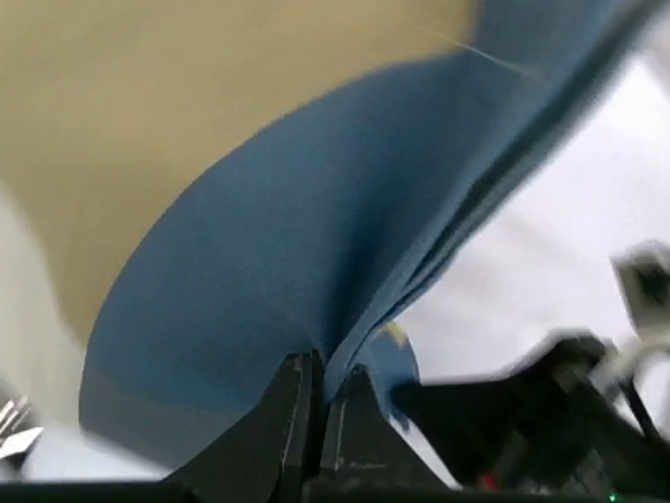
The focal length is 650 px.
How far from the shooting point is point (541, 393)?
0.312m

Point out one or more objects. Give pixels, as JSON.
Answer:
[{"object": "placemat", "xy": [301, 214]}]

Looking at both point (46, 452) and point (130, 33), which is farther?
point (46, 452)

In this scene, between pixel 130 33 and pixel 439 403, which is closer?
pixel 130 33

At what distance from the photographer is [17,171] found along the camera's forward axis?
1.040 feet

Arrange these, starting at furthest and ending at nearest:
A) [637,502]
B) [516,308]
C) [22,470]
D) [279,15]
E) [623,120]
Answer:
1. [623,120]
2. [516,308]
3. [22,470]
4. [279,15]
5. [637,502]

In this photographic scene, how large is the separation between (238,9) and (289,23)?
2.5 centimetres

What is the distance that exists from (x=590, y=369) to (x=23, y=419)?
293 mm

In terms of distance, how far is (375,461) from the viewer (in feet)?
0.280

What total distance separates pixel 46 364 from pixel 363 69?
22.1 cm

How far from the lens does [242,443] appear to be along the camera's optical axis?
0.092m

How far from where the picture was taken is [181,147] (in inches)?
12.11

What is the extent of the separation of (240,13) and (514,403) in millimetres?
231

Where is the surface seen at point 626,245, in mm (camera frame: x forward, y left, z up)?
(670, -306, 6)

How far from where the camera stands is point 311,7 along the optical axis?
30.2cm

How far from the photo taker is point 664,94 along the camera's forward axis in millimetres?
684

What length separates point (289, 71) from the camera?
30.0 centimetres

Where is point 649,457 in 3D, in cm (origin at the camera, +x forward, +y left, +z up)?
(27.7, -14.0, -9.2)
